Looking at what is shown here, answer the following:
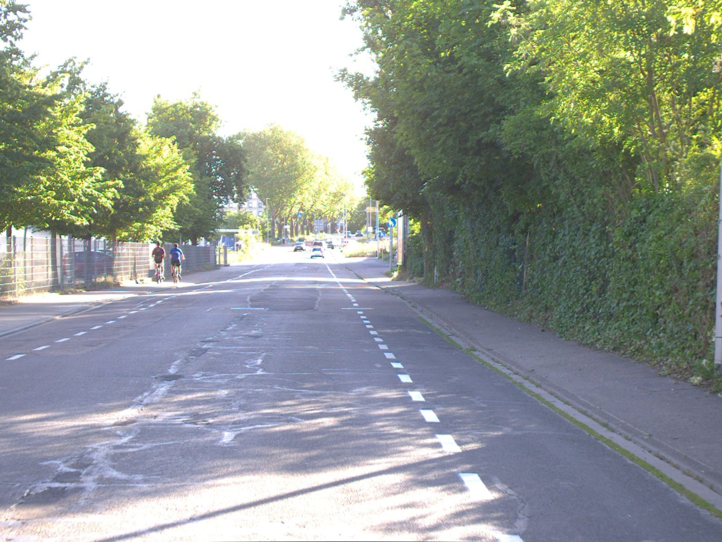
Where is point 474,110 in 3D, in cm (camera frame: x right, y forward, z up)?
(204, 2783, 286)

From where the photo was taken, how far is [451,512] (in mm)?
8773

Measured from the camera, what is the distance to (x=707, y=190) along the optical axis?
60.3ft

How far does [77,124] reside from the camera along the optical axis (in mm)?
43156

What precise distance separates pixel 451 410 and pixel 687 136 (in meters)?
10.00

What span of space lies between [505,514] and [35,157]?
29190mm

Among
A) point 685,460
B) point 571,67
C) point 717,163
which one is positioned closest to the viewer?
point 685,460

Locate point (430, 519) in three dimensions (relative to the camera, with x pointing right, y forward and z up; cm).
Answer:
(38, 862, -137)

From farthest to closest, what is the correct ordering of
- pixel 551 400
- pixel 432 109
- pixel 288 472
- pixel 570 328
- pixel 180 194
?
pixel 180 194 > pixel 432 109 > pixel 570 328 > pixel 551 400 > pixel 288 472

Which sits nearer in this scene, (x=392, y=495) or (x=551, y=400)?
(x=392, y=495)

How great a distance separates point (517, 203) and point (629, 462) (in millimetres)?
25851

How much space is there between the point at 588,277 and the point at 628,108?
243 inches

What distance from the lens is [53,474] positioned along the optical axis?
1013 centimetres

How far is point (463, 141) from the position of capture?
28.4m

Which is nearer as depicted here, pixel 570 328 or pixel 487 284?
pixel 570 328

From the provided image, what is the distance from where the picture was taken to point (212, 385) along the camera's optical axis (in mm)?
16311

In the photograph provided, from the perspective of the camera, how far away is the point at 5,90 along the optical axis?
34360 millimetres

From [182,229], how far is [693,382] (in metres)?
63.8

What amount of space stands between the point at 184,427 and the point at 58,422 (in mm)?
1195

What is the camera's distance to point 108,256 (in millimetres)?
55751

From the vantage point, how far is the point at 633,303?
72.0ft

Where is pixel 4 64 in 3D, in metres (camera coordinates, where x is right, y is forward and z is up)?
(-7.83, 33.85, 4.51)

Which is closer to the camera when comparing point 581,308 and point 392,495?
point 392,495
